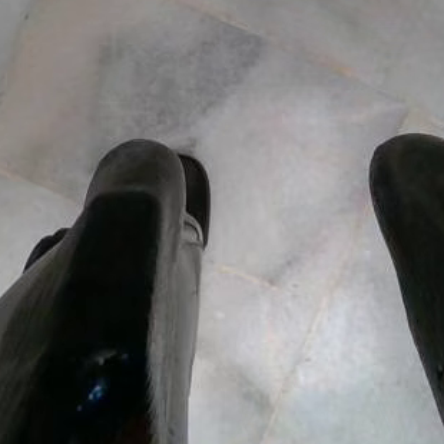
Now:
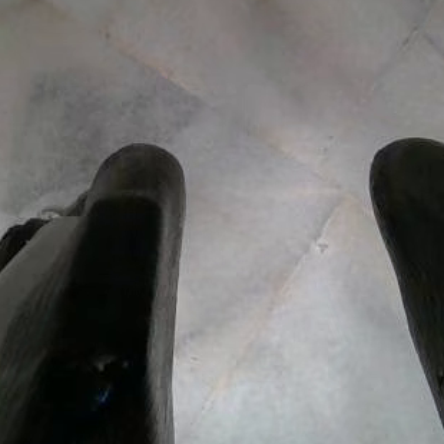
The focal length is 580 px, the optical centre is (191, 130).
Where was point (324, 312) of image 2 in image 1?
hidden
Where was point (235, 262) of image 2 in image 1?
[318, 188]
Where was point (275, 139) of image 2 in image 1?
[337, 65]
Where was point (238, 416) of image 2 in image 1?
[344, 334]
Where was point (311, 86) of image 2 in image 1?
[363, 10]
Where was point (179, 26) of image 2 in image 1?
out of view
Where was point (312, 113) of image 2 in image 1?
[368, 36]
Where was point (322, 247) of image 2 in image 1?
hidden
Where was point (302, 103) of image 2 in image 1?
[357, 28]
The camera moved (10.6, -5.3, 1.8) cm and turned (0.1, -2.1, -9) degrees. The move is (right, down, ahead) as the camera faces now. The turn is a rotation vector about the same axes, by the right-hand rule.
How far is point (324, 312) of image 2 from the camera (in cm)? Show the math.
Match in image 1: hidden, so can't triangulate
Estimated depth ≈ 62.2 cm
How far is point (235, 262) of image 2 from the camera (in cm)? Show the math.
Match in image 1: (318, 188)
Lens distortion: small
Corrected for the turn = (318, 188) rotated by (-0.1, 2.1, 9) degrees = (330, 211)
Shift in x = 330 − 235 = 95 px
Pixels from centre = 330 − 191 = 139 px
Depth = (focal length × move right − pixels from centre × move ahead) ÷ shift = (580 × 10.6 − 139 × 1.8) ÷ 95 = (6148 − 250.2) ÷ 95 = 5897.8 ÷ 95 = 62.1 cm
